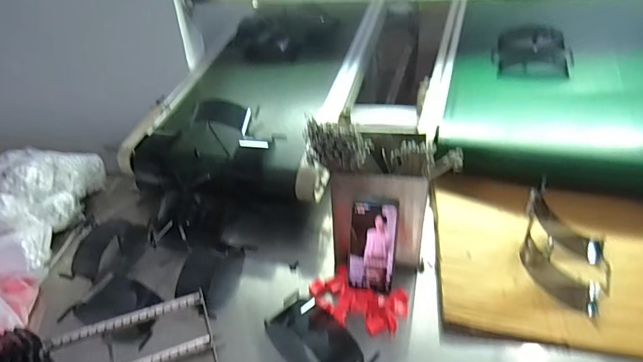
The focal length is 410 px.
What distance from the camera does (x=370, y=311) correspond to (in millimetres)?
663

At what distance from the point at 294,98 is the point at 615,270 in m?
0.733

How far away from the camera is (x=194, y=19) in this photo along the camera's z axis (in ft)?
3.760

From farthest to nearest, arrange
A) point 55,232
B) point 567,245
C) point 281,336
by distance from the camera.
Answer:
point 55,232 > point 567,245 > point 281,336

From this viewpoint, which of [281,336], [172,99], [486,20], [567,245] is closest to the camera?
[281,336]

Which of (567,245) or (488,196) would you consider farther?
(488,196)

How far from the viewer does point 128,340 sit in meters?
0.616

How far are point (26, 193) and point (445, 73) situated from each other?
975 mm

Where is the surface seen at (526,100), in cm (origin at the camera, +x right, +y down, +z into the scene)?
(44.3, -17.6, 93.0)

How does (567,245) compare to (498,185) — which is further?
(498,185)

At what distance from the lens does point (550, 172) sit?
2.669 feet

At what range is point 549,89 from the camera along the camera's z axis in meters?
0.949

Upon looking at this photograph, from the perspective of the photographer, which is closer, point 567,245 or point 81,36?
point 567,245

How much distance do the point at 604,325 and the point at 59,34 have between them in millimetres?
1830

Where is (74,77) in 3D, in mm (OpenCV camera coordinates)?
(-976, -409, 1525)

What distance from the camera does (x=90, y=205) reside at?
94.2cm

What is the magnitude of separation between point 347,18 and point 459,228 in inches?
28.88

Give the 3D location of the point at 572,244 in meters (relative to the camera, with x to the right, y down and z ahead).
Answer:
(0.429, 0.110, 0.744)

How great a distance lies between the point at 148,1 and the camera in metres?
1.504

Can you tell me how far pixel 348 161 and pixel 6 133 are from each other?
1.556 meters

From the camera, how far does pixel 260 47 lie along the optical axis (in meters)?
1.202

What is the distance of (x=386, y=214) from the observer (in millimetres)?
660

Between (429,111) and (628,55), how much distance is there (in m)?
0.488
